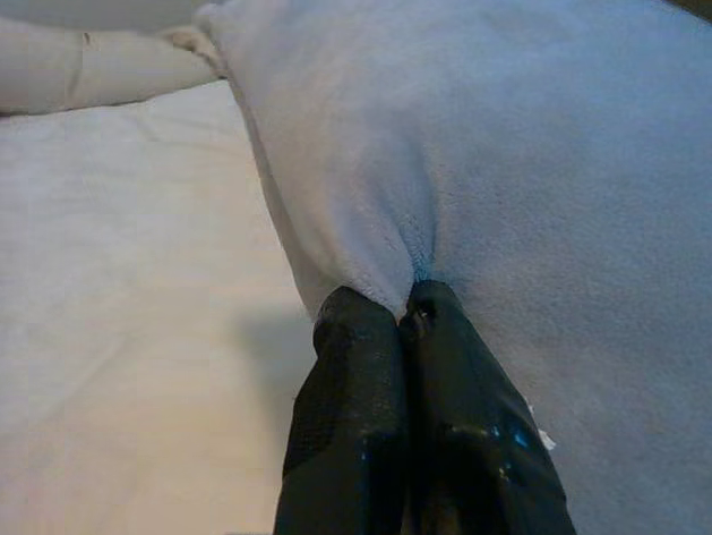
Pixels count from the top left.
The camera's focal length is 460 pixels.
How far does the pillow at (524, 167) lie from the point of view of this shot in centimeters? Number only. 10.6
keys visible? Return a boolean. False
